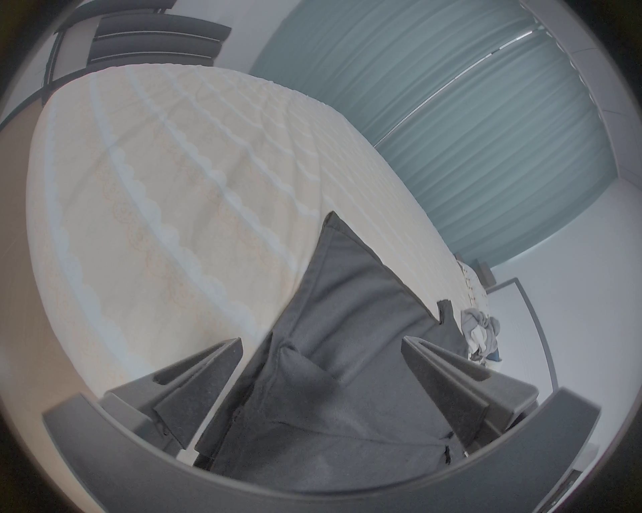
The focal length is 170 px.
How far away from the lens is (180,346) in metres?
0.087

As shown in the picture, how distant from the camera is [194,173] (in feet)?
0.472

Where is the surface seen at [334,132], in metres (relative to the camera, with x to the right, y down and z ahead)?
(0.054, -0.462, 0.563)

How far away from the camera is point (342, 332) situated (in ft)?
0.561

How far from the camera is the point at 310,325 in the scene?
0.151 meters

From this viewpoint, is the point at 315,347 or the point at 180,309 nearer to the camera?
the point at 180,309

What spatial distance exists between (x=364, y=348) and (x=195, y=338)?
161 millimetres

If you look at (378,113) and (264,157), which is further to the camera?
(378,113)

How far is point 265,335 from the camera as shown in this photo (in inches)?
5.10

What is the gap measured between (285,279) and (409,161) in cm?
163.5

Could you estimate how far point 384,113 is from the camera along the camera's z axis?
1143 mm

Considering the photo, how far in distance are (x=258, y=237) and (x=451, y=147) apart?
1.714m

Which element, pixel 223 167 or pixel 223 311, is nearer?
pixel 223 311

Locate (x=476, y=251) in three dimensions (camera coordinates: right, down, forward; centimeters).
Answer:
(167.9, -5.9, 147.6)

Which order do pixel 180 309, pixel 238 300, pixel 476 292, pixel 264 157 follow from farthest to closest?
pixel 476 292, pixel 264 157, pixel 238 300, pixel 180 309

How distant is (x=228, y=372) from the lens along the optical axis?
75 mm

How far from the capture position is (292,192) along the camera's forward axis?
0.231m

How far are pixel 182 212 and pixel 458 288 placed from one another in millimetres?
1105

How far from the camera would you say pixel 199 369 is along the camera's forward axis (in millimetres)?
54

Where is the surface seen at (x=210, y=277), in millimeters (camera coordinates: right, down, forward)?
(-86, 16, 122)

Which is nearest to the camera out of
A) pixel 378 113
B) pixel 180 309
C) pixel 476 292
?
pixel 180 309

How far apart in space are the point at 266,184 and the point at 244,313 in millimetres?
159

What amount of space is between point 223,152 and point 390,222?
40.7 cm
